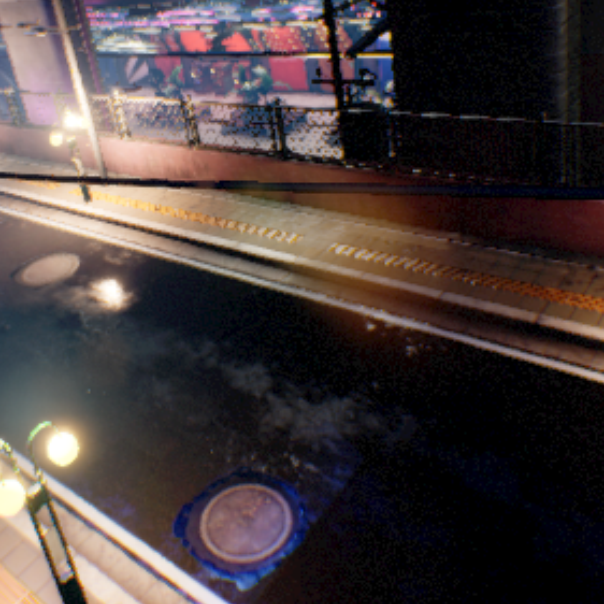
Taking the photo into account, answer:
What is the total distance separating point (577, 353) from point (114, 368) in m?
6.67

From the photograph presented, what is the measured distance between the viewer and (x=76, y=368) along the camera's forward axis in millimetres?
11212

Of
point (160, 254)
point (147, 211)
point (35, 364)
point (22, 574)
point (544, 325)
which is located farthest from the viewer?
point (147, 211)

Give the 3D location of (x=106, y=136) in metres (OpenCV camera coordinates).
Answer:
(-5.16, -4.34, 17.17)

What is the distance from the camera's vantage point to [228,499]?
347 inches

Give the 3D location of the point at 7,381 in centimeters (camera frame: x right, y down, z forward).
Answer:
(-487, 131, 1112)

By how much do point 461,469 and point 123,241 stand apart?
8.79 meters

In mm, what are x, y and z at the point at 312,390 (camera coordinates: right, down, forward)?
(67, 1160, 10262)

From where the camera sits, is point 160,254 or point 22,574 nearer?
point 22,574

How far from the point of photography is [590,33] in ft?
66.7

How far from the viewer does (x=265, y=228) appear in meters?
14.0

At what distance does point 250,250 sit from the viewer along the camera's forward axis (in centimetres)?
1338

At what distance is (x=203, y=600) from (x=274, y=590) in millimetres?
742

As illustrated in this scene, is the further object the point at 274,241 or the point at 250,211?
the point at 250,211

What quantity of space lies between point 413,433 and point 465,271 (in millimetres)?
3504

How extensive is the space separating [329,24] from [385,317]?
669 cm

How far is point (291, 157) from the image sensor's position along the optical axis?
14.1 m

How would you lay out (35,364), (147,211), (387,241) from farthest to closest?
(147,211)
(387,241)
(35,364)

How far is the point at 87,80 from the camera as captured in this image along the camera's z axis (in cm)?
2013

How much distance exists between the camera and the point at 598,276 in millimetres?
11441

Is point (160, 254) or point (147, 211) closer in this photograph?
point (160, 254)

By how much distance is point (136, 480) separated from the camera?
9158 millimetres

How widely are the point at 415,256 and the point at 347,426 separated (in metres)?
3.98
